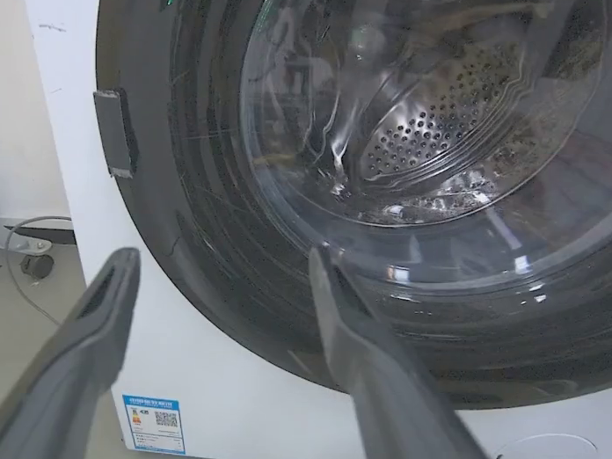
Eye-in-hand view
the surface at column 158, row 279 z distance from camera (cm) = 39.0
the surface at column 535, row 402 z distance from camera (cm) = 38.9
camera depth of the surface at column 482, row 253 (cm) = 40.1
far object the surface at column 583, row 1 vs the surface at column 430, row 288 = surface at column 430, row 288
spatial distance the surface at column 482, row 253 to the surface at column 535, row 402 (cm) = 13.1
